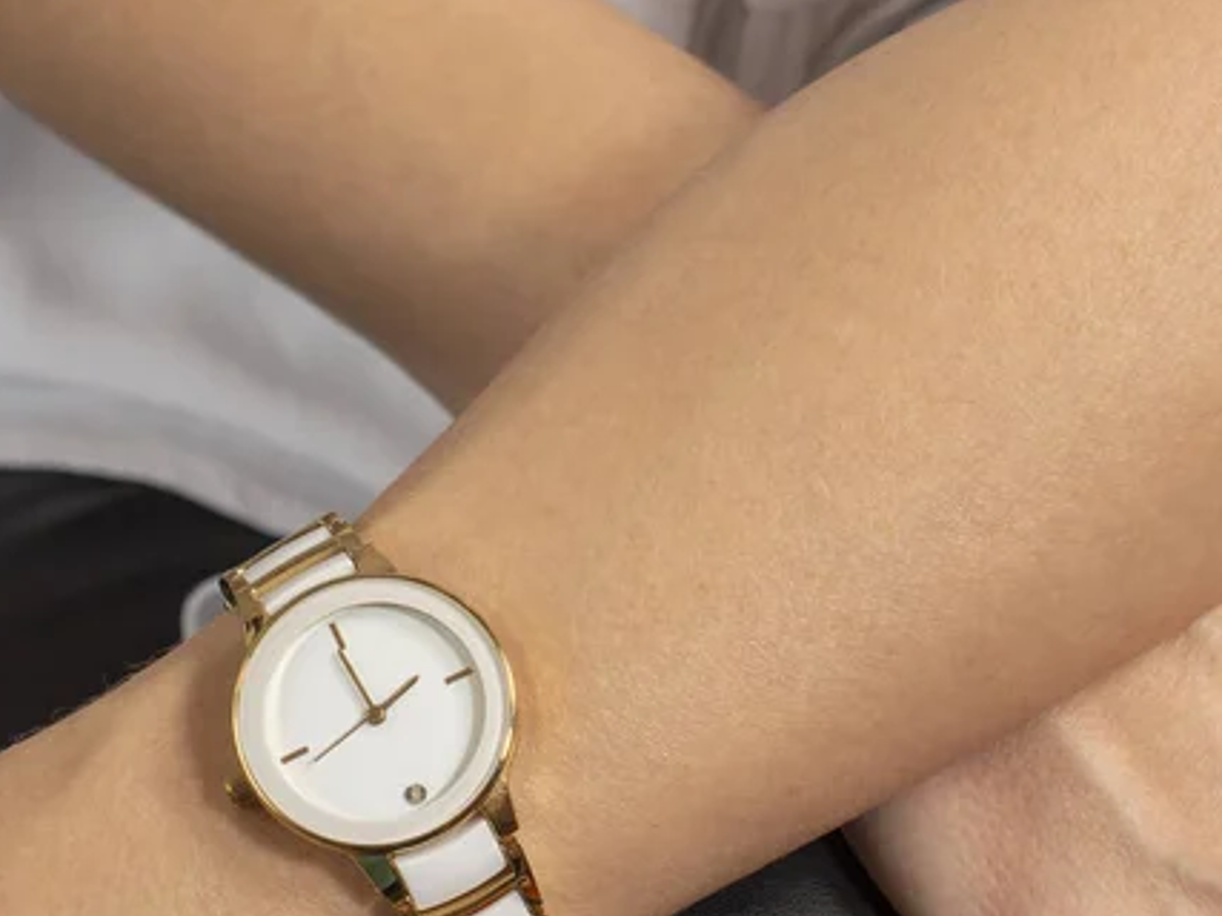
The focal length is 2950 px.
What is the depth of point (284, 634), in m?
0.318
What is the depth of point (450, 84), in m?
0.376
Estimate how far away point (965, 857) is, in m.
0.336
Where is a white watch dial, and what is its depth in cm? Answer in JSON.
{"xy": [373, 711], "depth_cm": 31.5}
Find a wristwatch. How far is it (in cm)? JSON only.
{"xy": [399, 762], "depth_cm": 31.4}
